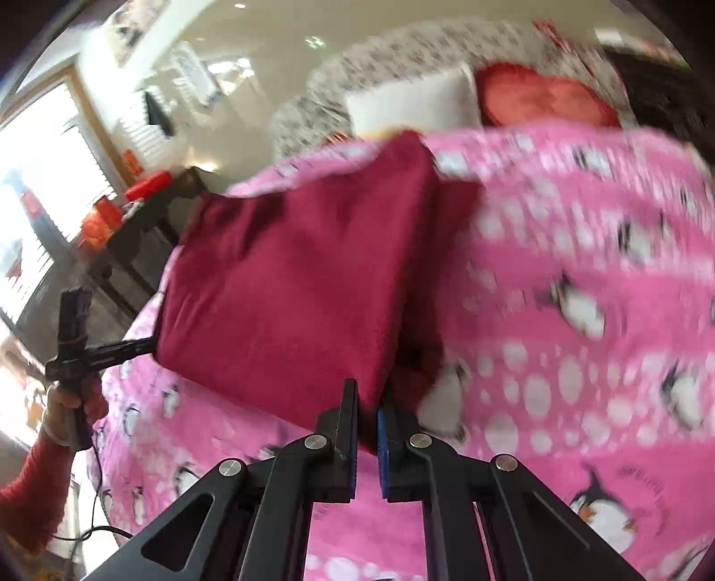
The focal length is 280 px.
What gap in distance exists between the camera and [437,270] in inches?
6.79

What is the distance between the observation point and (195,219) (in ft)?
1.100

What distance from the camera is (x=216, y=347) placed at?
229 millimetres

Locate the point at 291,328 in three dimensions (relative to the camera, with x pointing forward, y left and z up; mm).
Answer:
(190, 48, -8)

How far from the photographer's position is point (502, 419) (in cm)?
12.2

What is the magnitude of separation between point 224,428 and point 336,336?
0.136 metres

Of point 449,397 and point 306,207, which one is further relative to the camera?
point 306,207

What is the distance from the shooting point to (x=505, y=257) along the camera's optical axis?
157 millimetres

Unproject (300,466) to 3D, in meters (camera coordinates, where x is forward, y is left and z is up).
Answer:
(0.065, 0.016, -0.040)

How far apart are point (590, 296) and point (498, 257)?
7.1 cm

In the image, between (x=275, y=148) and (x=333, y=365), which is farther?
(x=275, y=148)

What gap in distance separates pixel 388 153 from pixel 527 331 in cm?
19.4

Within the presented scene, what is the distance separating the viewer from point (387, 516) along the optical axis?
11.2 cm

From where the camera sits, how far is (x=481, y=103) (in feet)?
1.747

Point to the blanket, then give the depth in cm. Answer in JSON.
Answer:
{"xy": [581, 357], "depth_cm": 11.8}

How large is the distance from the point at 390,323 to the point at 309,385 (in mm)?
65

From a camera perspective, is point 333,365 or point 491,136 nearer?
point 333,365

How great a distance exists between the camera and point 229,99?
1.006 m
